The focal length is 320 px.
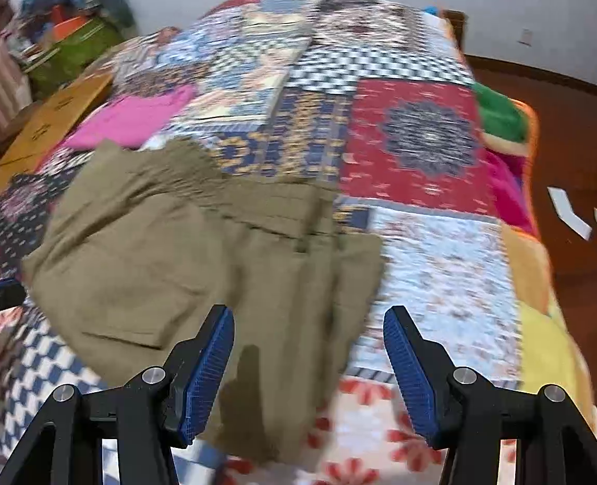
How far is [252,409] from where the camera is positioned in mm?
154

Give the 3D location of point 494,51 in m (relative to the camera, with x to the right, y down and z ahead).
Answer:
(1.066, -1.036, 1.283)

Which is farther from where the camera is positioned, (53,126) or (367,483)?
(53,126)

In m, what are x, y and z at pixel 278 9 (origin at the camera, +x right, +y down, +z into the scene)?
(-0.050, -0.550, 0.614)

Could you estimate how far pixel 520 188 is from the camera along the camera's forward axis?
1.173ft

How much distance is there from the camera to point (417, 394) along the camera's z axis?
7.6 cm

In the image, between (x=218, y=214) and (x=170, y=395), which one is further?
(x=218, y=214)

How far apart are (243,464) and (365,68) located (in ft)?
1.56

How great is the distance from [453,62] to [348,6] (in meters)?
0.30

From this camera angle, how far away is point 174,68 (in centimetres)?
60.2

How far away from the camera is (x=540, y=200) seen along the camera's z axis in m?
0.88

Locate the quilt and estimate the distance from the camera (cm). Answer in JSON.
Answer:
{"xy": [421, 140], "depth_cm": 33.2}

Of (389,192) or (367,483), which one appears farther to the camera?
(389,192)

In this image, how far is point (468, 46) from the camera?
1306 millimetres

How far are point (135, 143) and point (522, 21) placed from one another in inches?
72.59

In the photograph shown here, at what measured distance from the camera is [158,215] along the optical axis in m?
0.23

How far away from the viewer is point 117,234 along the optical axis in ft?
0.71

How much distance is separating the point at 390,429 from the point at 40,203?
493 mm
